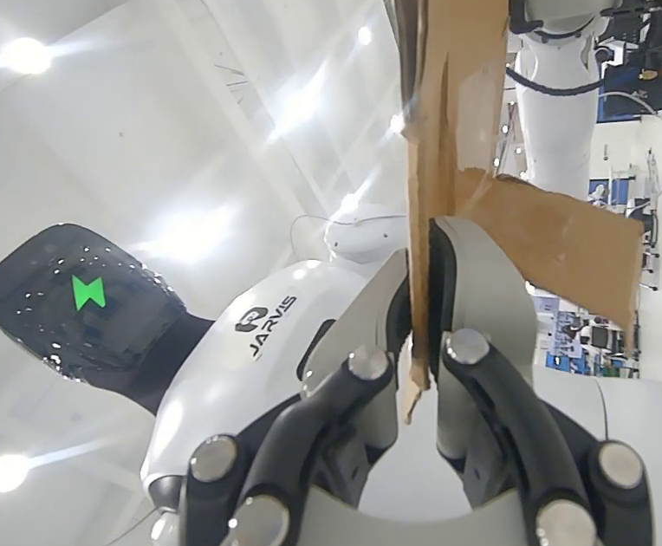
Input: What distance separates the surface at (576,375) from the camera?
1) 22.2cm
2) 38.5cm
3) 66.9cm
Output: 2
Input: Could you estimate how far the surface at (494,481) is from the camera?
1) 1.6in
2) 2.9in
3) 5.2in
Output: 2
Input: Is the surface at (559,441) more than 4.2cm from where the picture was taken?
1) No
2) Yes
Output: 2
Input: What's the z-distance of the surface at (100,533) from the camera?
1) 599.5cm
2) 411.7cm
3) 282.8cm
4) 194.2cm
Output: 2
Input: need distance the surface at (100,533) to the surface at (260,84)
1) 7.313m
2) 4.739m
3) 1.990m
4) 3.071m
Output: 2
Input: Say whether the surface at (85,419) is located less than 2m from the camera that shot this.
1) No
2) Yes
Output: 1
